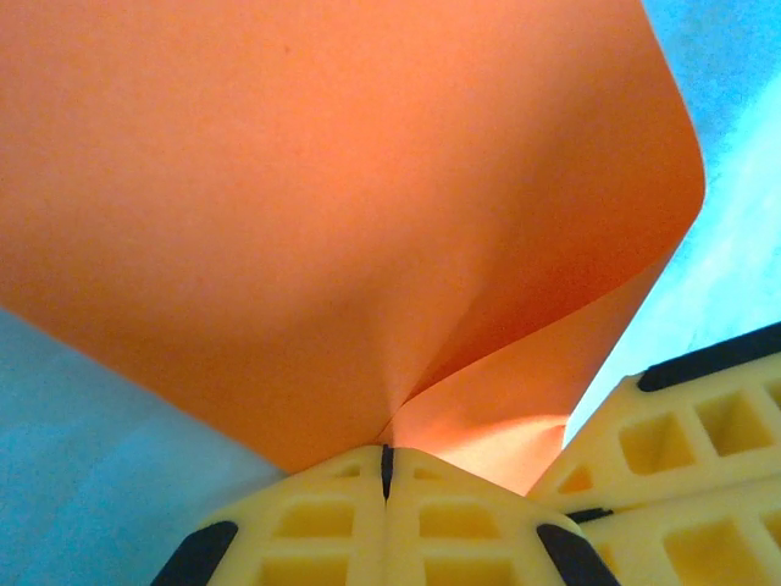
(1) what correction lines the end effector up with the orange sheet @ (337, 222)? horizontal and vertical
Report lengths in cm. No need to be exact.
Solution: left by 1 cm and up by 5 cm
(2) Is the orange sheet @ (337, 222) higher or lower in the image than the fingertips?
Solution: higher
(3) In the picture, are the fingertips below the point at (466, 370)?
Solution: yes
